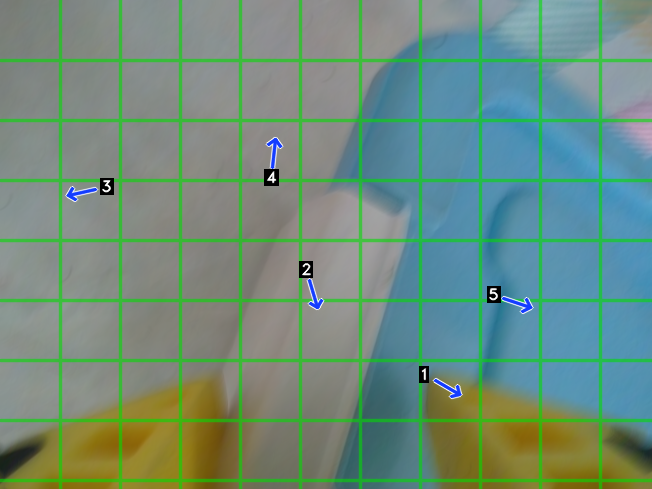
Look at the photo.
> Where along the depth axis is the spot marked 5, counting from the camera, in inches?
5.1 in
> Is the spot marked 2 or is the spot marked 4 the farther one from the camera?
The spot marked 4
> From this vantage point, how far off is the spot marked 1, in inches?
3.0 in
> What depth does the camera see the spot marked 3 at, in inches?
8.9 in
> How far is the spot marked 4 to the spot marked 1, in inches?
9.4 in
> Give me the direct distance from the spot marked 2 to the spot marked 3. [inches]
8.1 in
